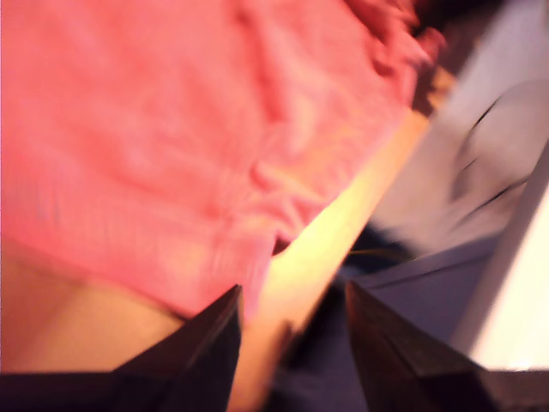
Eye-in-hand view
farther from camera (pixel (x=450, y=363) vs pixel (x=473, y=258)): pixel (x=473, y=258)
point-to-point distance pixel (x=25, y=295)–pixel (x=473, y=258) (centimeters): 22.0
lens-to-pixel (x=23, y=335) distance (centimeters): 15.5
